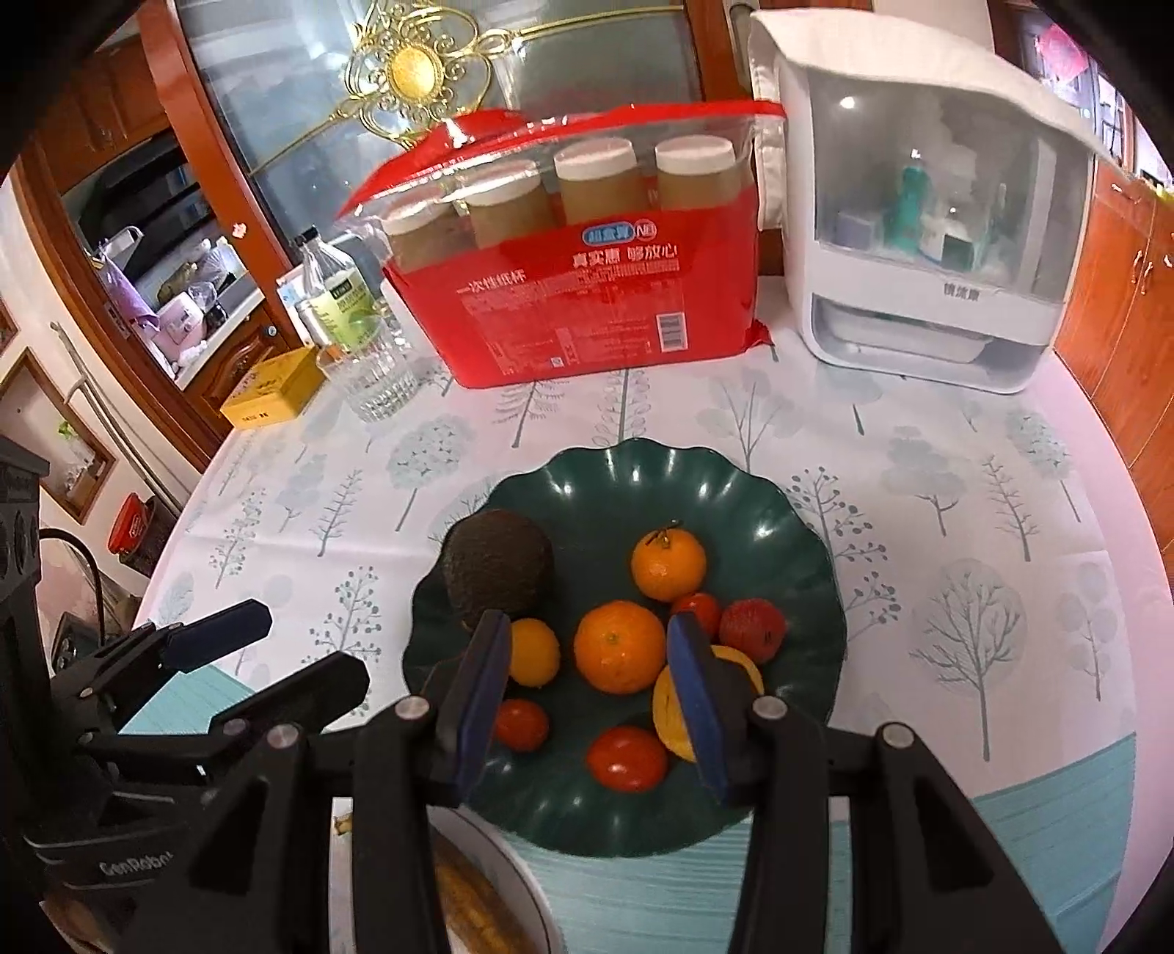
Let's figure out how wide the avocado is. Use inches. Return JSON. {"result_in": 2.4}
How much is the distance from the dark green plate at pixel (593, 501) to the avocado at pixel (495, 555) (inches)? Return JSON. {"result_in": 3.3}
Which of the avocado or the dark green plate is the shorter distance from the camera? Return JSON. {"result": "avocado"}
